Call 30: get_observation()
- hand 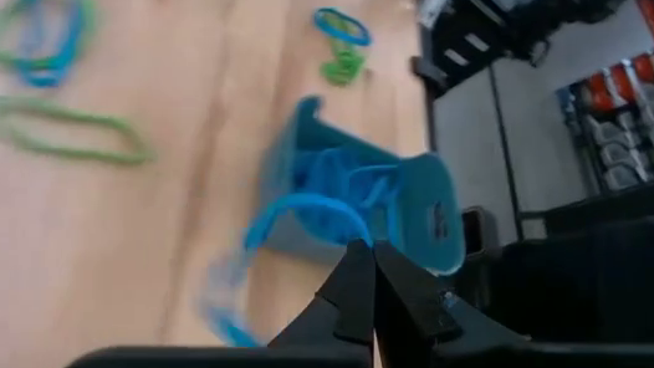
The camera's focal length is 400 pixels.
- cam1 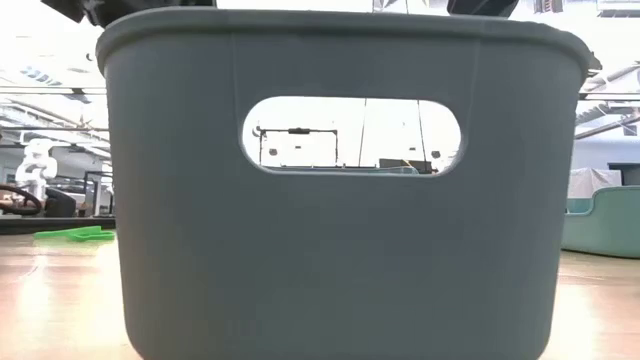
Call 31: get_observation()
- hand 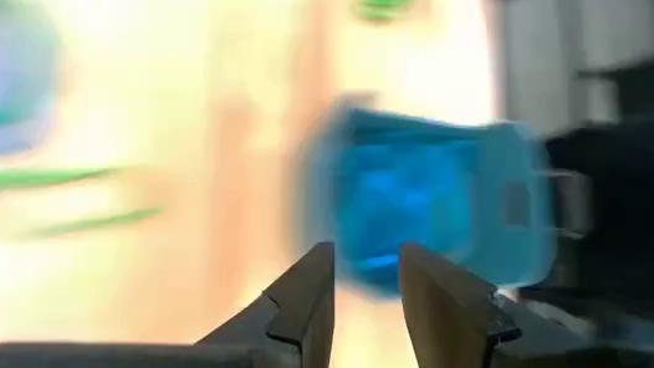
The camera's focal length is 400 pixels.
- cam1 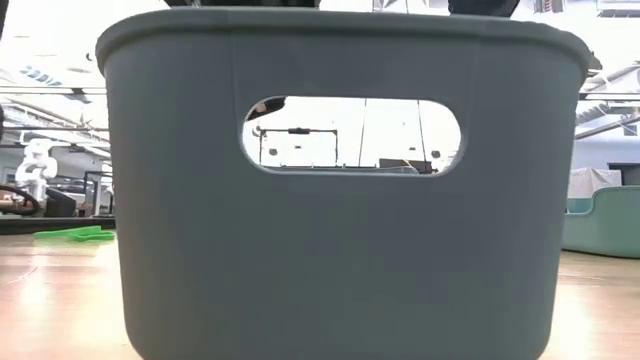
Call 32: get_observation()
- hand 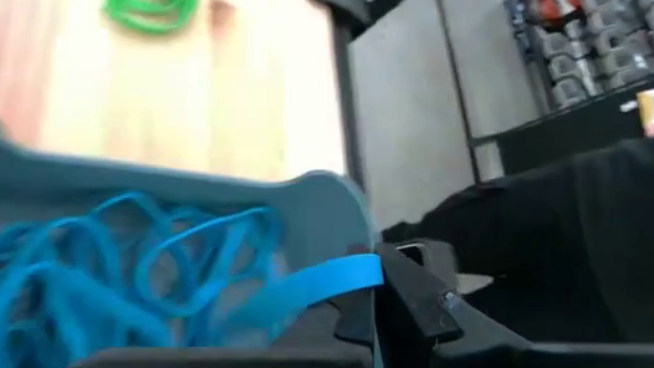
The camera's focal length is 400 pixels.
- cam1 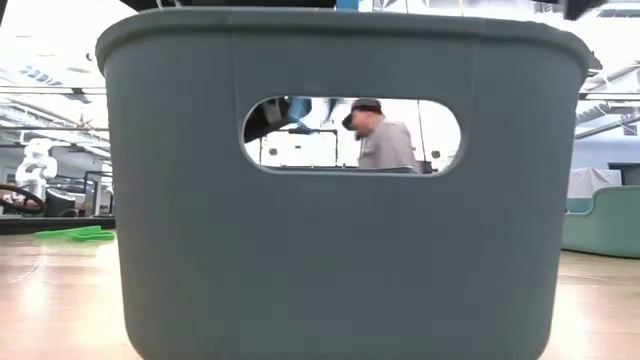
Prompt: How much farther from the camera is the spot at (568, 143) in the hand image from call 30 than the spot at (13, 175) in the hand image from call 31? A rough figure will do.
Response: 2861 mm

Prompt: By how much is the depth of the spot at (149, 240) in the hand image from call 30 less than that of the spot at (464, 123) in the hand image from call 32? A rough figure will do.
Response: 1889 mm

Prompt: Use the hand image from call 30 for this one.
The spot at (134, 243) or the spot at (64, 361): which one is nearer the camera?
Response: The spot at (64, 361)

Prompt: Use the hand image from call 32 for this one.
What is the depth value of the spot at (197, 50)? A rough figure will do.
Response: 216 mm

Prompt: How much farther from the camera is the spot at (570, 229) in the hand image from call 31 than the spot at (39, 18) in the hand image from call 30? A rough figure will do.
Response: 45 mm

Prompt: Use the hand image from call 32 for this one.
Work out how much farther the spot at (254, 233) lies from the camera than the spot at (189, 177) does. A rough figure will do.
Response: 38 mm

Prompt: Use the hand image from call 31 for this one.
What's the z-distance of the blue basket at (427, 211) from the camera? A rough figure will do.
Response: 259 mm

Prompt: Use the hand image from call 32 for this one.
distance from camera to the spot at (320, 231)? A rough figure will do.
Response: 179 mm

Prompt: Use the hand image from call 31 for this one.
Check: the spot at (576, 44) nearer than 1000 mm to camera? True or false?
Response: False

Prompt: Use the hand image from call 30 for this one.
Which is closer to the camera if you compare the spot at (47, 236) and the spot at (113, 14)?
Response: The spot at (47, 236)

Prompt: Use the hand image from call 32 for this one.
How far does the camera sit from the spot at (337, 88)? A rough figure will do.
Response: 281 mm

